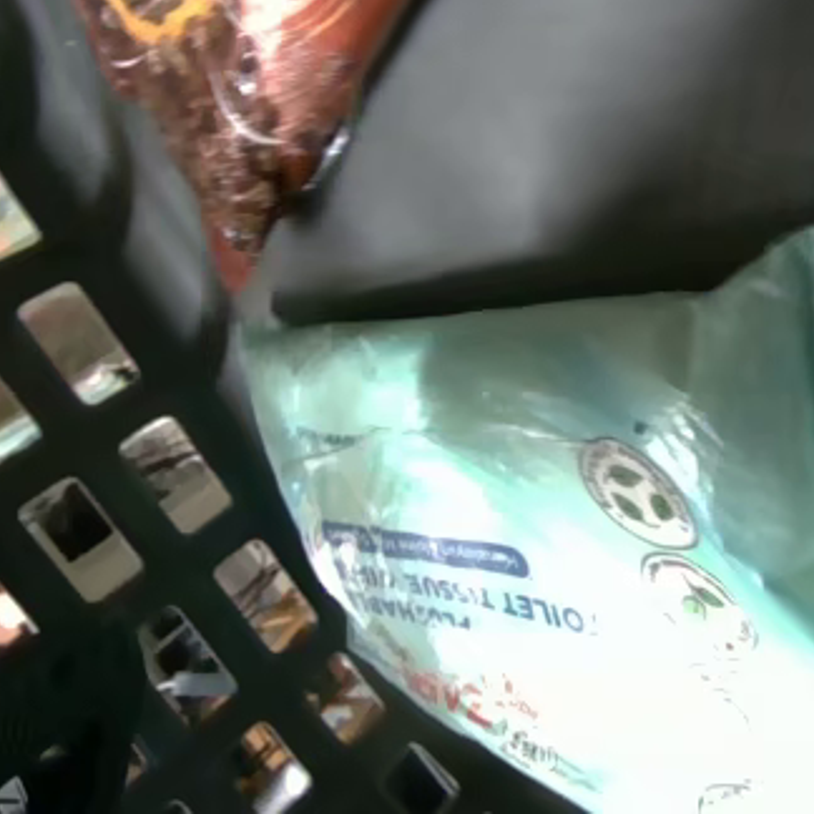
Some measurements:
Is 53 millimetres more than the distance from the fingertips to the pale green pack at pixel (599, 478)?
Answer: yes
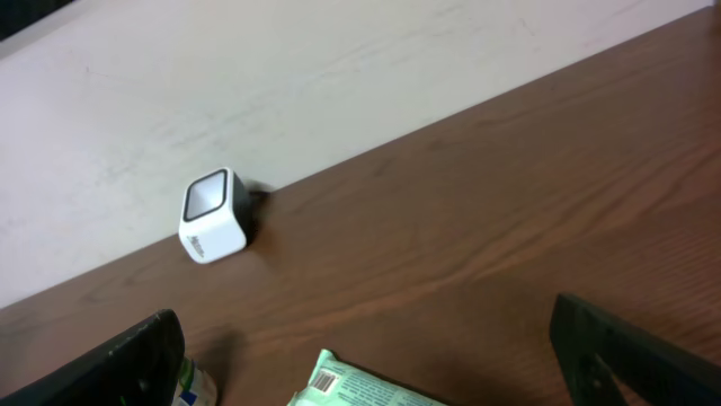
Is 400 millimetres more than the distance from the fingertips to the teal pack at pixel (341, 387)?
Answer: yes
